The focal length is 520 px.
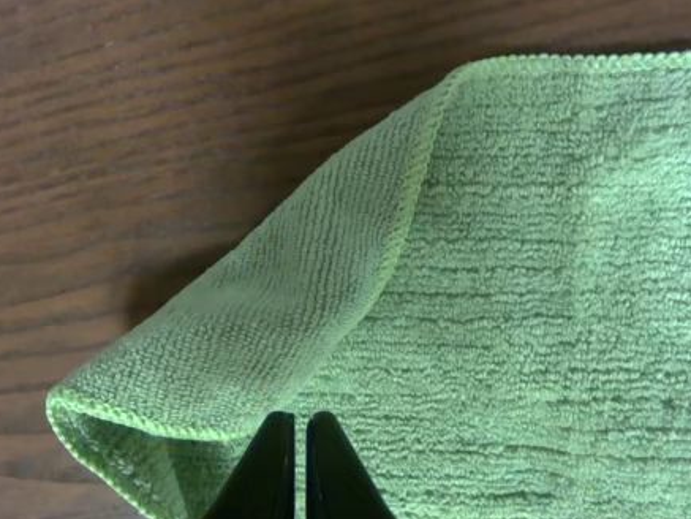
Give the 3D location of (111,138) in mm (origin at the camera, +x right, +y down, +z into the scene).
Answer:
(-72, -37, 152)

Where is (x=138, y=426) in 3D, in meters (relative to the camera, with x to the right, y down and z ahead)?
(-0.049, 0.040, 0.118)

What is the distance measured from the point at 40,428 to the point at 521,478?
0.493ft

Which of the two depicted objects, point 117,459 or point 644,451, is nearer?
point 117,459

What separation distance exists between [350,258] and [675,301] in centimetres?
9.2

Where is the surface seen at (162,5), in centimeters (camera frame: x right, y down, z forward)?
(-5.5, -7.6, 14.9)

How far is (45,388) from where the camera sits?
0.515 feet

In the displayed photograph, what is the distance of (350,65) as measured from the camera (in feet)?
0.49

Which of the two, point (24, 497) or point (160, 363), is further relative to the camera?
point (24, 497)

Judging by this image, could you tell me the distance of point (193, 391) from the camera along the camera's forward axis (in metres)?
0.12

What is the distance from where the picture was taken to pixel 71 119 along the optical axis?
0.497ft

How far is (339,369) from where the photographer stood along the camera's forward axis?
0.15 meters

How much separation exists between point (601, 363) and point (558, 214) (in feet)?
0.14

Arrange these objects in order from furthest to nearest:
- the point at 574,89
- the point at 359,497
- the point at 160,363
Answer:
1. the point at 574,89
2. the point at 160,363
3. the point at 359,497

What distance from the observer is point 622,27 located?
145mm

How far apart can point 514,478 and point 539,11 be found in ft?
0.43

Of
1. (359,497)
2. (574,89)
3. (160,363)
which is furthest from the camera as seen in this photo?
(574,89)

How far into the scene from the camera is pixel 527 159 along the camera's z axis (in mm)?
146

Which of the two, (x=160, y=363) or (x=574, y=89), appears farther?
(x=574, y=89)

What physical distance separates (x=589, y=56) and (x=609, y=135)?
0.02 m

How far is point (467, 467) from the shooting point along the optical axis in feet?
0.51

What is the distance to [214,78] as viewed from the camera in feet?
0.49

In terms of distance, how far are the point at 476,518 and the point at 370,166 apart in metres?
0.11
